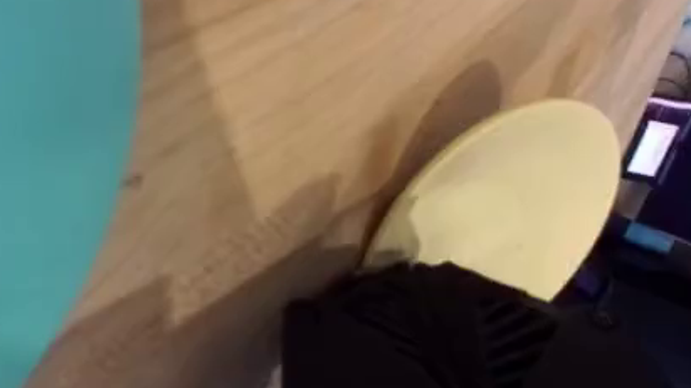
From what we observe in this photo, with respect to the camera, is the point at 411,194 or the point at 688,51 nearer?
the point at 411,194

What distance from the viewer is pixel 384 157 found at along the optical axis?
17.9 cm

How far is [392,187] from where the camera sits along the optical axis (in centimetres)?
18.2

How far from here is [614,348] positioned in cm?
15.9

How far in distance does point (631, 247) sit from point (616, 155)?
2251 millimetres

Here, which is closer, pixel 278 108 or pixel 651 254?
pixel 278 108

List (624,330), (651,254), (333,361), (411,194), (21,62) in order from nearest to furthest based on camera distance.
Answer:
1. (21,62)
2. (333,361)
3. (624,330)
4. (411,194)
5. (651,254)

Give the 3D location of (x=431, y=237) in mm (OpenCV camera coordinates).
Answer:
(27, 14, 200)

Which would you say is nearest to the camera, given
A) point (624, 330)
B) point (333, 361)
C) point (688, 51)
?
point (333, 361)

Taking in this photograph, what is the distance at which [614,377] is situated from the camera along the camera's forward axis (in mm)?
150

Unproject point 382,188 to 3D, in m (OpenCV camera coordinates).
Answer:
(0.010, -0.001, 0.180)

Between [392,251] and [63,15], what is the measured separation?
5.46 inches

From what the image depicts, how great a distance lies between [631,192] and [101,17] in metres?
2.42

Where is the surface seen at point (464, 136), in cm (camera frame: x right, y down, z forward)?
(3.6, -1.7, 19.4)

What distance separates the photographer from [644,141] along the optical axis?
2171mm

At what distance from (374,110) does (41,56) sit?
10.4cm

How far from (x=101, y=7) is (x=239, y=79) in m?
0.04

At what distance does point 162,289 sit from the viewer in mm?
111

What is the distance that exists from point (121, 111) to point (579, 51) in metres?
0.32

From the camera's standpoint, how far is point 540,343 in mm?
161

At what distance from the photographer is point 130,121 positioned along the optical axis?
0.248ft

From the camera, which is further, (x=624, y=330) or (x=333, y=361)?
(x=624, y=330)

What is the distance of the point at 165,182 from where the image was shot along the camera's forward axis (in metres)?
0.10
